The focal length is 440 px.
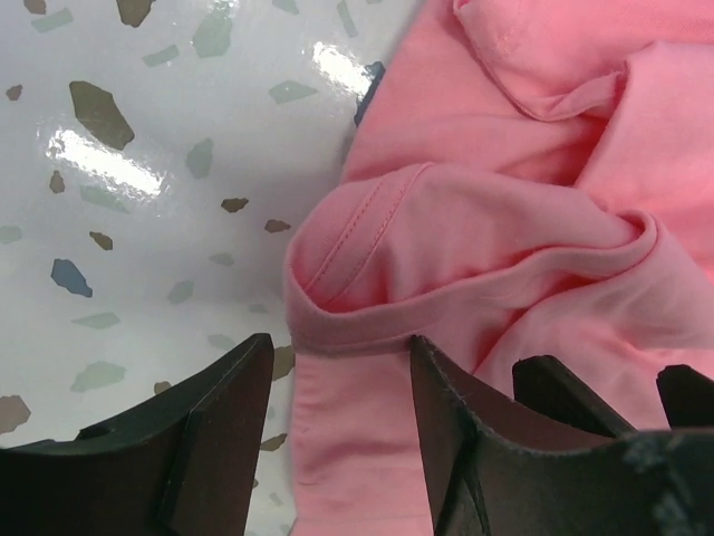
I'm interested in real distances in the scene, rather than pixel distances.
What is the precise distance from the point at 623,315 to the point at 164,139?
0.190 metres

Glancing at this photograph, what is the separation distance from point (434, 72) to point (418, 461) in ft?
0.565

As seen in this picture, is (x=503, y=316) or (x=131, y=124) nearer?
(x=131, y=124)

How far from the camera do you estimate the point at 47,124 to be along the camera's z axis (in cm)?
12.8

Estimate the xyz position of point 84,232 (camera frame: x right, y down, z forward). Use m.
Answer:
(-0.092, -0.013, 0.142)

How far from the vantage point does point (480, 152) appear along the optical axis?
15.4 cm

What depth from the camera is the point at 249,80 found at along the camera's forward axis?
5.36 inches

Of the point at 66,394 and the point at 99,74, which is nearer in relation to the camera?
the point at 99,74

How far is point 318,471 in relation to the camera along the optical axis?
0.667ft

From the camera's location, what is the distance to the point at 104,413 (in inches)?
6.69

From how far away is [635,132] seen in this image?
14.5 centimetres

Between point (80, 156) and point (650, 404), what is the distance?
0.275 metres

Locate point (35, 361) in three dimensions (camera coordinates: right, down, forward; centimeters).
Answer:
(-11.9, 3.2, 15.5)

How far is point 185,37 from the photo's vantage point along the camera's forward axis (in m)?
0.127

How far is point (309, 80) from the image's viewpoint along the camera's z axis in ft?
0.460

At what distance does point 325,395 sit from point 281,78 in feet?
0.412

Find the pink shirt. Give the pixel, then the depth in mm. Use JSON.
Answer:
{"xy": [491, 257], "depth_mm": 146}

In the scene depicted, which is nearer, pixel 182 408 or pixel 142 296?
pixel 182 408
